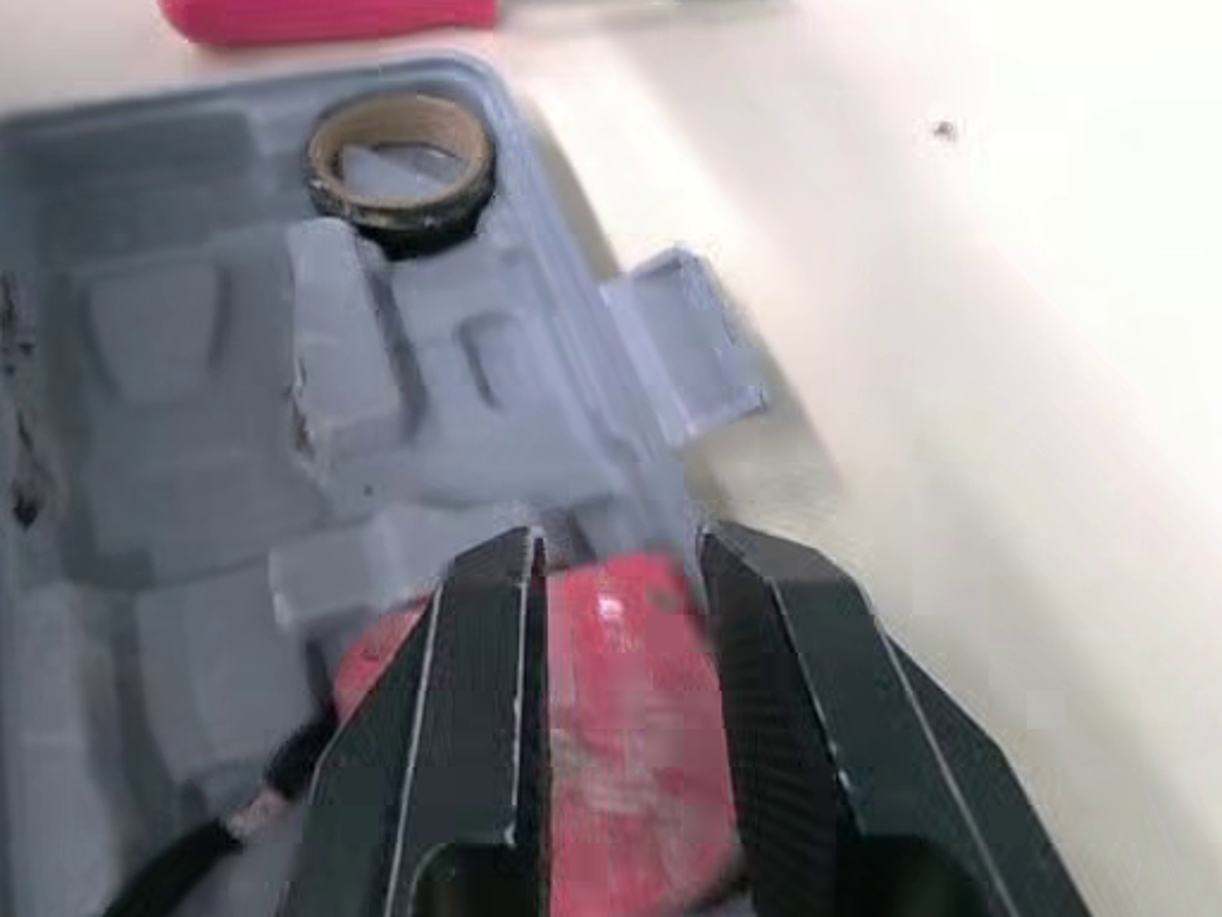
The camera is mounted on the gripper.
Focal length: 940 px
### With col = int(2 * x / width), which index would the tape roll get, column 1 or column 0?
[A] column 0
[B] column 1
[A] column 0

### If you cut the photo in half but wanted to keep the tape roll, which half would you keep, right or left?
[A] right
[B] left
[B] left

